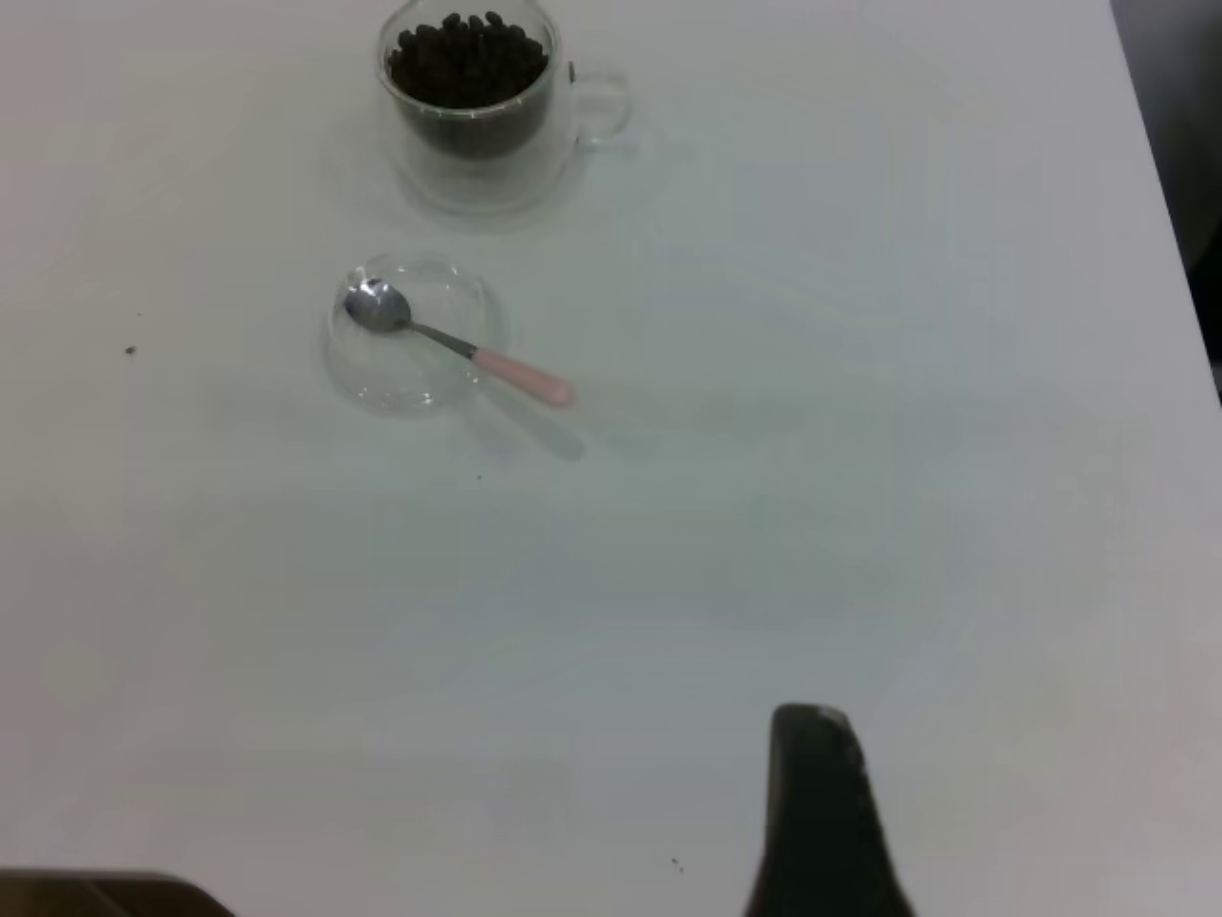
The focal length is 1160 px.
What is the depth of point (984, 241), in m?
0.574
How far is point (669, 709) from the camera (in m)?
0.468
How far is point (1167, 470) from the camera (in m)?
0.513
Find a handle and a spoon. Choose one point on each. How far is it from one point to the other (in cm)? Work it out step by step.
Handle: pixel (531, 381), depth: about 53.8 cm
Spoon: pixel (375, 304), depth: about 56.0 cm
Offset across the image: about 8.6 cm
Depth offset = 56.0 - 53.8 = 2.2 cm
Total distance = sqrt(offset across the image^2 + depth offset^2) = sqrt(8.6^2 + 2.2^2) = 8.9 cm
